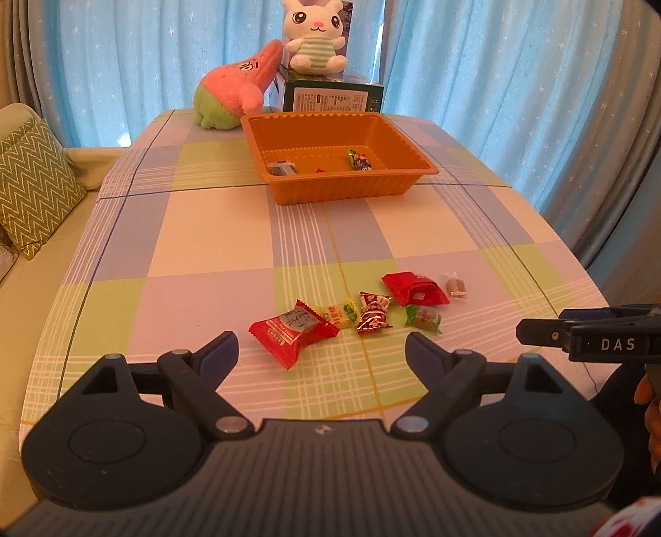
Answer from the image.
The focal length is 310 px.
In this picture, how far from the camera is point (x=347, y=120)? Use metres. 0.528 m.
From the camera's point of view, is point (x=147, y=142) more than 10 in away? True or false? True.
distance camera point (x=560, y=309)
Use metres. 0.336 m.
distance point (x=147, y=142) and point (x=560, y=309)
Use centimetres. 78.6 cm.
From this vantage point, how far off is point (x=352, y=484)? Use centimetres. 4.3 cm.
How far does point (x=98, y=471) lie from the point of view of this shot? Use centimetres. 3.6 cm.
